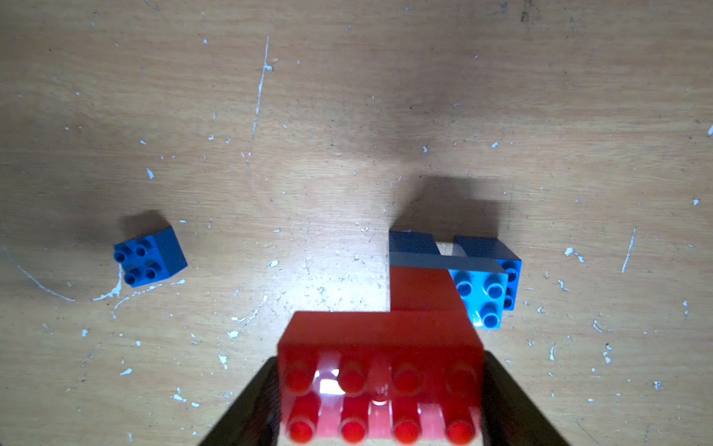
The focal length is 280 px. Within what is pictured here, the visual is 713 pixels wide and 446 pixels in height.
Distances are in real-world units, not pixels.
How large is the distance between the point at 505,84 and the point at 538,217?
0.087 meters

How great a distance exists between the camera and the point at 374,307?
221 mm

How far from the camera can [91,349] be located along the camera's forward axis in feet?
0.842

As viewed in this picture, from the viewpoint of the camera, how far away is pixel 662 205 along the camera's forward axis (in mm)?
181

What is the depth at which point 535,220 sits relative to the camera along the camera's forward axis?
0.192 m

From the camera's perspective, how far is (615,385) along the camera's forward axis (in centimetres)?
21.8

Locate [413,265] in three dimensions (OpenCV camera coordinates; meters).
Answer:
(0.031, 0.021, 0.150)

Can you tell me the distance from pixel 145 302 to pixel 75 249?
6.4 cm

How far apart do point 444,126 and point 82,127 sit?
25.4 cm

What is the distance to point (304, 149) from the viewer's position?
196 millimetres

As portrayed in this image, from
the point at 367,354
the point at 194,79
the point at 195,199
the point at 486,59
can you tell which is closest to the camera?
the point at 367,354

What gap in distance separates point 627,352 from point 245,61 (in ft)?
1.119

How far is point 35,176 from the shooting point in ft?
0.723

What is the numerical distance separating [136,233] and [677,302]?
1.331 ft

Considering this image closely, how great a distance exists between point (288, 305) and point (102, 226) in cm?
15.2

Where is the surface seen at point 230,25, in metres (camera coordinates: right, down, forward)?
(-0.081, -0.119, 0.180)

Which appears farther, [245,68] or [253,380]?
[245,68]

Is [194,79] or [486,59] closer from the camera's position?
[486,59]

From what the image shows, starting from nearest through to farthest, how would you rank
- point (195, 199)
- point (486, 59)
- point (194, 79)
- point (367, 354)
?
1. point (367, 354)
2. point (486, 59)
3. point (194, 79)
4. point (195, 199)

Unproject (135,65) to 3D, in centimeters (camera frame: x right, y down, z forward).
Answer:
(-14.7, -9.8, 19.3)

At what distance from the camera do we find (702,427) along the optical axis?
8.69 inches

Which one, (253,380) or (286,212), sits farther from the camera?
(286,212)

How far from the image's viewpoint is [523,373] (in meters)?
0.223
